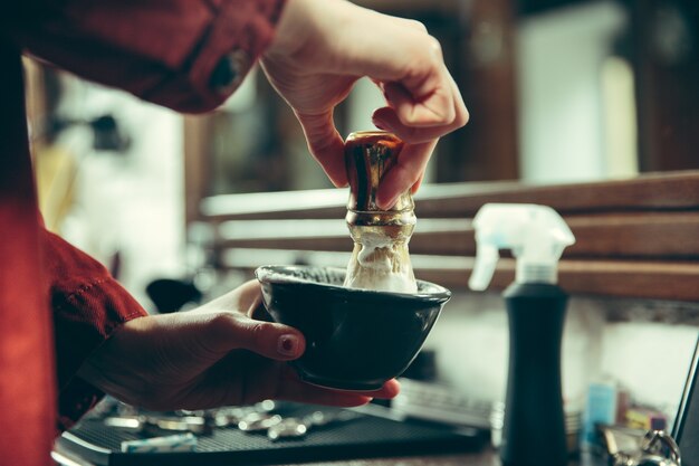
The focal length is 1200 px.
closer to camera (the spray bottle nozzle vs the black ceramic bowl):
The black ceramic bowl.
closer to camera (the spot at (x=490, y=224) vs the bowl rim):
The bowl rim.
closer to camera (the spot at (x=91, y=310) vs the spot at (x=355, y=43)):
The spot at (x=355, y=43).
